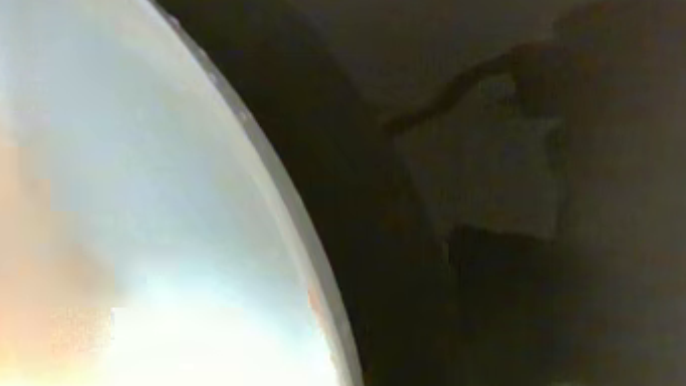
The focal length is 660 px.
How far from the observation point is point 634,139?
81 millimetres

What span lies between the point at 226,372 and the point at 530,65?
0.229 ft

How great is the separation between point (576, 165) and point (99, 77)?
7.7cm

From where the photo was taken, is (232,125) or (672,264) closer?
(672,264)

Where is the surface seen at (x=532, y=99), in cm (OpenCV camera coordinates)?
(2.5, -1.2, 8.5)

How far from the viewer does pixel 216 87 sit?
4.05 inches

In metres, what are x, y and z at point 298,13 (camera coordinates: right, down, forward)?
(-0.006, -0.026, 0.095)

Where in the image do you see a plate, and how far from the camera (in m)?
[149,358], 0.117 m

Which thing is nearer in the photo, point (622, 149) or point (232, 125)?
point (622, 149)

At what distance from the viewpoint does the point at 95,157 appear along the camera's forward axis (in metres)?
0.115

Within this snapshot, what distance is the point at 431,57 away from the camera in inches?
3.51

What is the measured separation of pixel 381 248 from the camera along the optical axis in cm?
9.6

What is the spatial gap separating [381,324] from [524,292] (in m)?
0.022

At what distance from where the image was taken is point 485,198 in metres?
0.089

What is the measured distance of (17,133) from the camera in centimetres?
11.9

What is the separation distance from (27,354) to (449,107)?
9.5cm

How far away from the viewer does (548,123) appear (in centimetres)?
8.5
